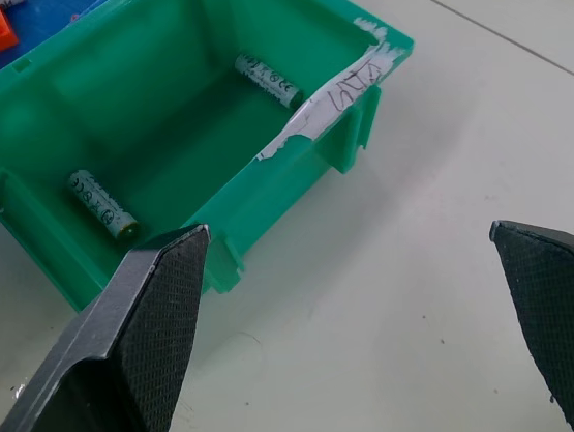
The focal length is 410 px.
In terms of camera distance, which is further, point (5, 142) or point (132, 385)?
point (5, 142)

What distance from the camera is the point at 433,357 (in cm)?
18.7

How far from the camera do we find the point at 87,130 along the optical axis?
207 mm

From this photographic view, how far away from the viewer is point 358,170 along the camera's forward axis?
0.745 ft

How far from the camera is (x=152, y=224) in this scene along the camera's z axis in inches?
8.38

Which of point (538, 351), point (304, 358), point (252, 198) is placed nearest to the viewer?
point (538, 351)

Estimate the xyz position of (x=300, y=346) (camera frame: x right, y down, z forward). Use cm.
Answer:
(0.6, 6.1, 19.2)

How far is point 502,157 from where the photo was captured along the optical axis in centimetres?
22.9

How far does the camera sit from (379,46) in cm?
18.3

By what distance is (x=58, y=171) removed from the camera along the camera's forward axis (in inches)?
8.21

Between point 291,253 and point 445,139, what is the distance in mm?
112

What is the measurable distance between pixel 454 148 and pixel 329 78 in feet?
0.270

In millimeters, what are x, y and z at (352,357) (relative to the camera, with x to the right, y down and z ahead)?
(30, 66, 190)

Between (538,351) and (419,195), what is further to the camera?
(419,195)

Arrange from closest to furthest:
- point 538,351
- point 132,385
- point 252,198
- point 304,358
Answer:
point 132,385
point 538,351
point 252,198
point 304,358

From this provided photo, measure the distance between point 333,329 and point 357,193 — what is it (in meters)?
0.073

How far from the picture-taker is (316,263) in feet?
0.680

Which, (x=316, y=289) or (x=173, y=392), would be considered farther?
(x=316, y=289)

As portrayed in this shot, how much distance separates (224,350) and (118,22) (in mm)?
162

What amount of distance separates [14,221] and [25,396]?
160 mm

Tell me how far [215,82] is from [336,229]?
121mm

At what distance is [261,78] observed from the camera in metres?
0.241

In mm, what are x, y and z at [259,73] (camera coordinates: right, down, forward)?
(-17, -85, 241)
